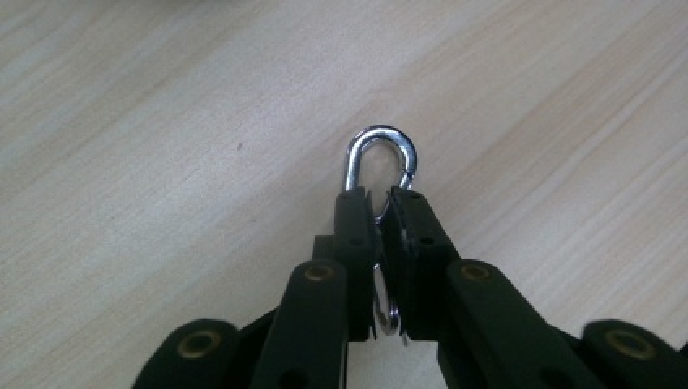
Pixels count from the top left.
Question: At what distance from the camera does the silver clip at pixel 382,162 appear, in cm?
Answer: 12.0cm.

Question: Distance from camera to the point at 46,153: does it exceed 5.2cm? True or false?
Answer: True.

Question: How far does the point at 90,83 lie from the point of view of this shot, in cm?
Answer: 10.8cm.

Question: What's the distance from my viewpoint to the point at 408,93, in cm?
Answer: 12.1cm.

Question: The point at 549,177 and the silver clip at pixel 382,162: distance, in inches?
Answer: 2.5in.

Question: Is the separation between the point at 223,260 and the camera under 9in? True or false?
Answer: True.

